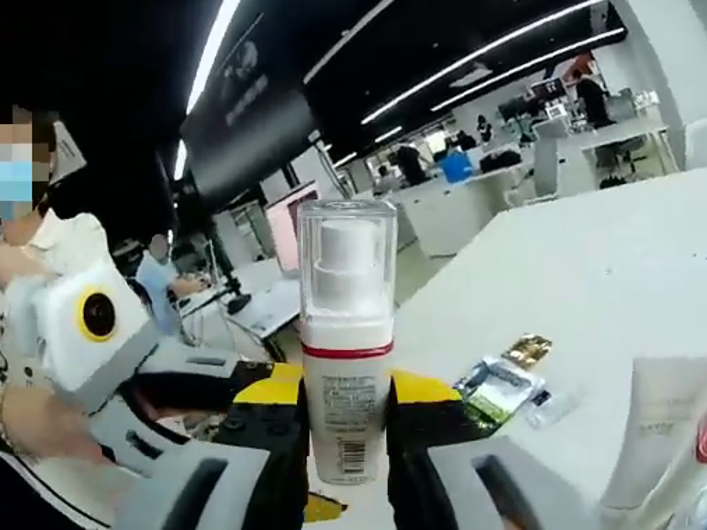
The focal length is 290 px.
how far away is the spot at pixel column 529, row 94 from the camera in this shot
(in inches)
148.7 inches.
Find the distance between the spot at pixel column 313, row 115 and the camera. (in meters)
0.512 meters.
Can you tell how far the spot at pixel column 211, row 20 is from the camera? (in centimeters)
148.9 centimeters.
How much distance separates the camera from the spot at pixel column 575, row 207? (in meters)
0.761 meters.
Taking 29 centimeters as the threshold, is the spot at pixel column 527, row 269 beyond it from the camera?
Yep.
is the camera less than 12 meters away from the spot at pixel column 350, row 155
Yep.
